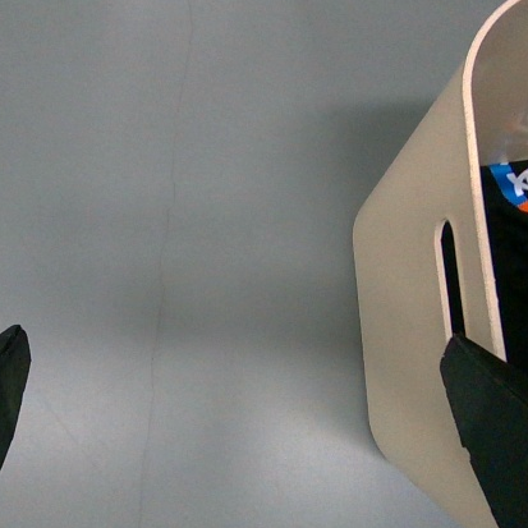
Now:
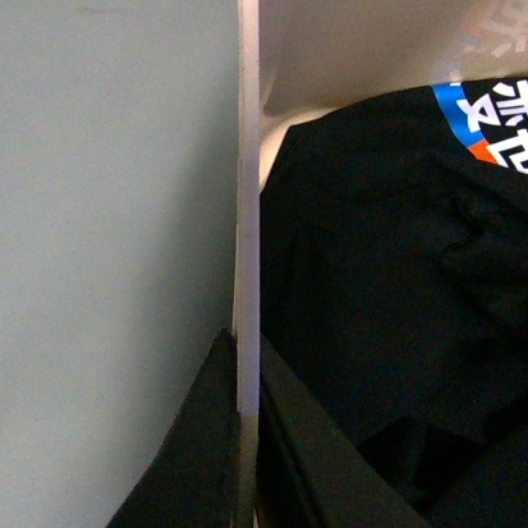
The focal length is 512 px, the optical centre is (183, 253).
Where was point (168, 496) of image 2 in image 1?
on the gripper
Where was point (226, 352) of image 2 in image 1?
on the gripper
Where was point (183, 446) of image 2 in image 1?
on the gripper
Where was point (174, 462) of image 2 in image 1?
on the gripper
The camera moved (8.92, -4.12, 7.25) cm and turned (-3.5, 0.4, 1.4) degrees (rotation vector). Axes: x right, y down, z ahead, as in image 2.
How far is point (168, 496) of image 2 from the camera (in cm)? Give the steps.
Match in image 1: it moves with the camera, so can't triangulate
Depth by eye ≈ 6.2 cm
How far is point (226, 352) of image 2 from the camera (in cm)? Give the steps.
Match in image 1: it moves with the camera, so can't triangulate
Depth by eye ≈ 8.8 cm
